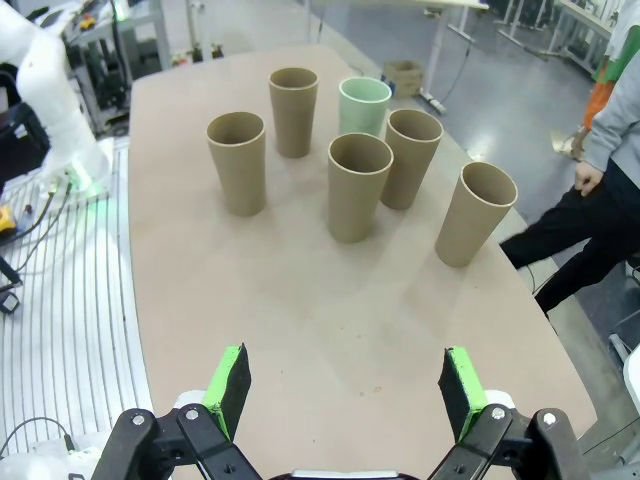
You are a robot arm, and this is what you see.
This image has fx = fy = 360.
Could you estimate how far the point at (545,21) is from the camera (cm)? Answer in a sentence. I'd say 368.1 centimetres.
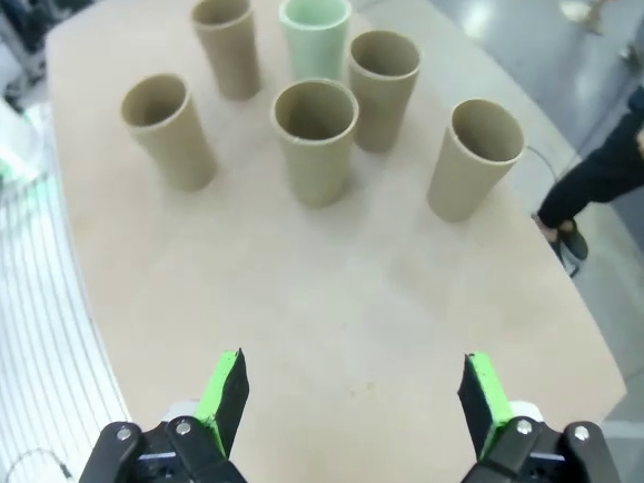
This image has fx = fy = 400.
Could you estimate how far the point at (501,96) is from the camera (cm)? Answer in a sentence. I'd say 174.7 centimetres.
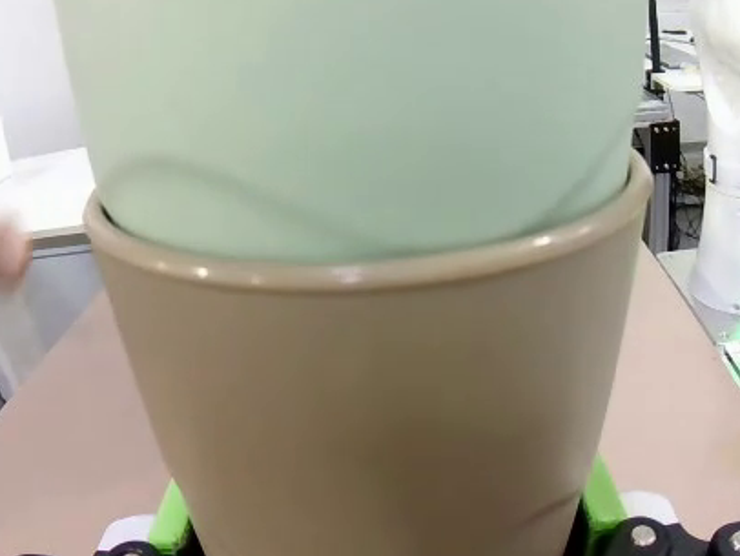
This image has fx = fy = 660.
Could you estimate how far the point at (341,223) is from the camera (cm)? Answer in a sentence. I'd say 6.7 centimetres.
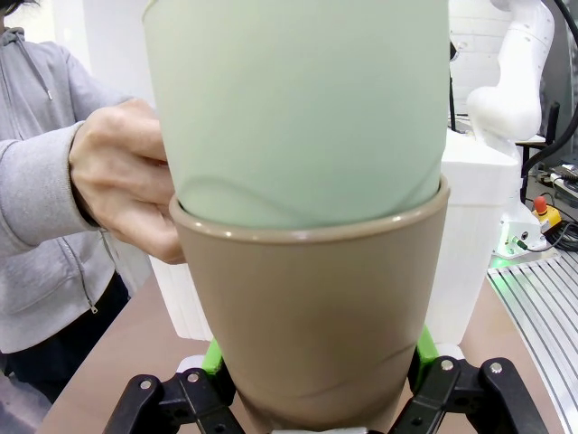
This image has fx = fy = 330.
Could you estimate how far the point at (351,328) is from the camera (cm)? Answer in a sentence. I'd say 7.6 centimetres.
